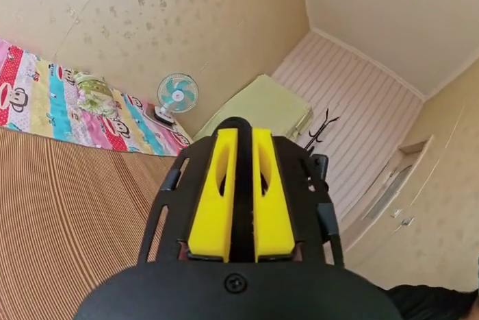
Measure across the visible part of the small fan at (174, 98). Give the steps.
Actual size ≈ 29.8 cm
Edges: (158, 91), (192, 107)
Size in the image = √((192 − 158)² + (107 − 91)²) = 38 px
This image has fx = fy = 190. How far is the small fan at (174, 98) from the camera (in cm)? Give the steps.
Distance from the camera = focal length × actual size / size in the image = 190 × 29.8 / 38 = 149.0 cm
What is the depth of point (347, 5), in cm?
174.5
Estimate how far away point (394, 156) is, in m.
2.142
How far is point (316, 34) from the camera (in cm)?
258.3
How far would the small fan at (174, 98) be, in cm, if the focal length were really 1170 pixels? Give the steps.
Distance from the camera = focal length × actual size / size in the image = 1170 × 29.8 / 38 = 917.5 cm
